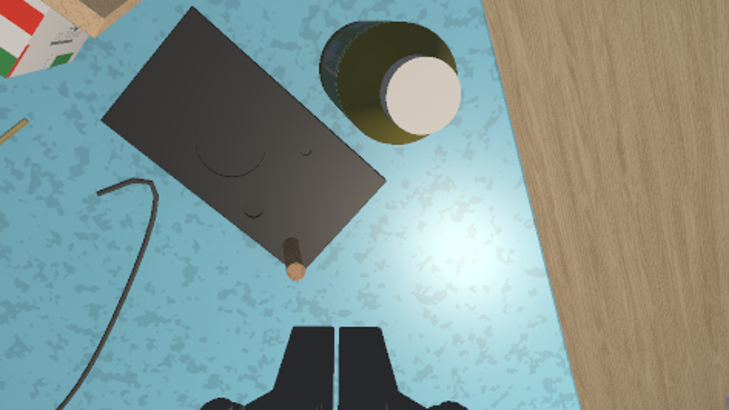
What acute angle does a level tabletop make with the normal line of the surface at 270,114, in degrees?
90

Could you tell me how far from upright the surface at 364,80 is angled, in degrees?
27

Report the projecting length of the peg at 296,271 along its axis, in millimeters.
45

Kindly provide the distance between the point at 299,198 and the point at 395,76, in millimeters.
160

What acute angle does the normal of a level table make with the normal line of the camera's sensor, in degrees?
19

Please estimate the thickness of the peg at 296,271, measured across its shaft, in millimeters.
11

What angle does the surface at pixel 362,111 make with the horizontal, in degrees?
63

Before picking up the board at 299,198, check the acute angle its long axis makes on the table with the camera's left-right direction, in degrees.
43

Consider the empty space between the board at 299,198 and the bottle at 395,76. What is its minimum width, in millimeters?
13

